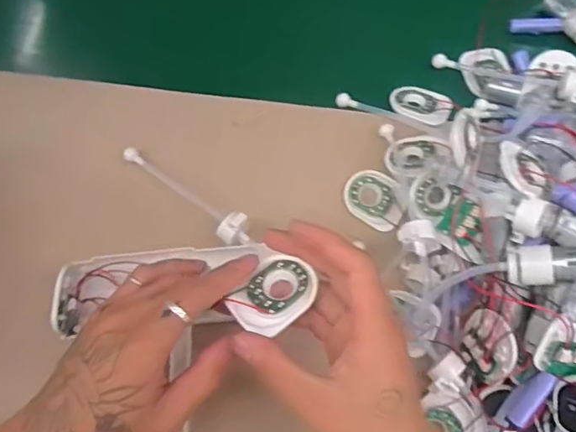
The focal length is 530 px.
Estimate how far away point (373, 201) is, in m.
0.485
